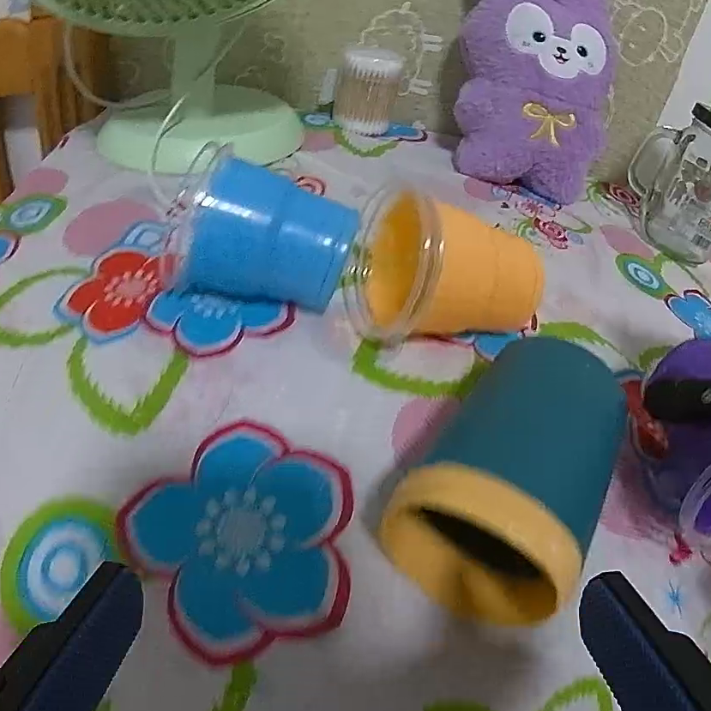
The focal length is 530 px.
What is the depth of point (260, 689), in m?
0.150
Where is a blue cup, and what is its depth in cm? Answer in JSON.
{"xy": [250, 234], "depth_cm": 21.7}
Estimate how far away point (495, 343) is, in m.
0.273
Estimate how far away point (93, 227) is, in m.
0.281
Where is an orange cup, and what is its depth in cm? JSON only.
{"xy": [430, 268], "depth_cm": 21.1}
